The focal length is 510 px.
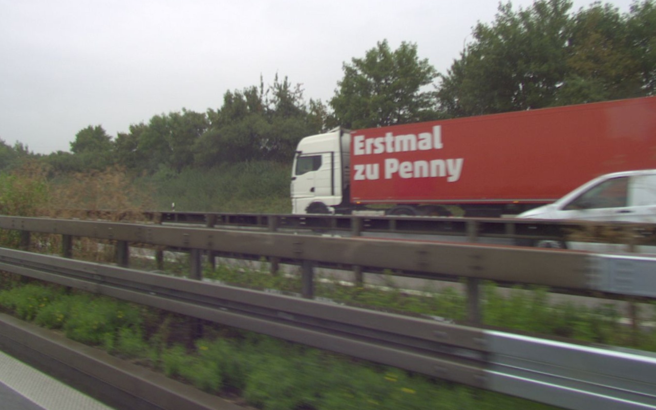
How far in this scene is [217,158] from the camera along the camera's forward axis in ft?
142

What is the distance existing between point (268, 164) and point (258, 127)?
10.1 feet

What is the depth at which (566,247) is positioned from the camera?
111 inches

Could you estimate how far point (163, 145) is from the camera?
50.0 metres

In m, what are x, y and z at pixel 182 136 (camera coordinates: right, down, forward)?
(-14.39, -6.57, 49.08)

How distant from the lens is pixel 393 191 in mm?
18477

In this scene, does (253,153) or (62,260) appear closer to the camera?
(62,260)

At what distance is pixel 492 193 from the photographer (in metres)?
15.5

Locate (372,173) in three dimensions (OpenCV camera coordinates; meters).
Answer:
(1.51, -1.09, 18.02)

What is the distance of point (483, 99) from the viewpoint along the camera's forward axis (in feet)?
102

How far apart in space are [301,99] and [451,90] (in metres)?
15.6

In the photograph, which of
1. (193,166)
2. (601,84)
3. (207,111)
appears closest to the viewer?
(601,84)

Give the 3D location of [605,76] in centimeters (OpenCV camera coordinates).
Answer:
(1431, -652, 2773)

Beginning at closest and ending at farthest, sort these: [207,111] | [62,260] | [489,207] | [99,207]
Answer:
[99,207] → [62,260] → [489,207] → [207,111]

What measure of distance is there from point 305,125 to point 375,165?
906 inches

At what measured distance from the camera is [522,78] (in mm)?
29145

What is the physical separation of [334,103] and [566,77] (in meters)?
14.2

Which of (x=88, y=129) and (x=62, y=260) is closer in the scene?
(x=62, y=260)

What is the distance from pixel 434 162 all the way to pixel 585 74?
15860 millimetres

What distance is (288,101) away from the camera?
44.9m

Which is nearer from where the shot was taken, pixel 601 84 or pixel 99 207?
pixel 99 207

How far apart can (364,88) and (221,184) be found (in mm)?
13421

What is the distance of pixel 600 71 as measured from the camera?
27.8 meters
